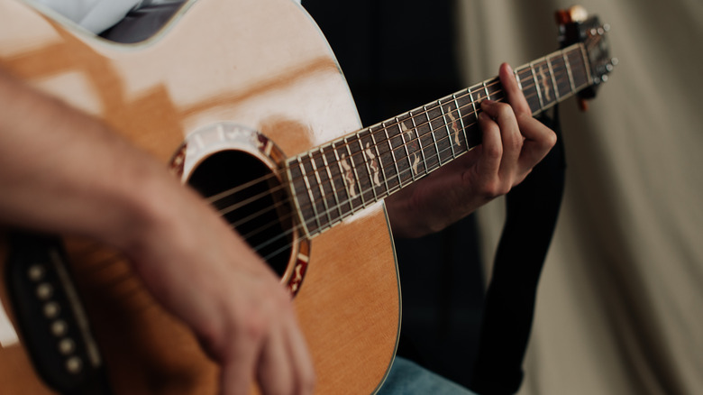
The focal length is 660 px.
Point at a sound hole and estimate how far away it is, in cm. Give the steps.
Location: (249, 203)
Endpoints: (213, 154), (290, 261)
Apparent size = sqrt((290 - 213)**2 + (261 - 154)**2) = 132 px
Real size ~ 9.9 cm
Depth = focal length * real size / apparent size = 660 * 9.9 / 132 = 49.5 cm
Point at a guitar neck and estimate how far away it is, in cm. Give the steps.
Location: (416, 141)
Endpoints: (295, 200), (587, 57)
Apparent size = sqrt((587 - 295)**2 + (200 - 57)**2) = 325 px
Real size ~ 27.7 cm
Depth = focal length * real size / apparent size = 660 * 27.7 / 325 = 56.3 cm
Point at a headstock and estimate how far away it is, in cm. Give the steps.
Location: (591, 45)
Endpoints: (574, 6), (600, 84)
Apparent size = sqrt((600 - 574)**2 + (84 - 6)**2) = 82 px
Real size ~ 9.8 cm
Depth = focal length * real size / apparent size = 660 * 9.8 / 82 = 78.9 cm
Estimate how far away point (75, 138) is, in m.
0.356
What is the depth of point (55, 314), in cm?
38.5
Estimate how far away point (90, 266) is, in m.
0.405
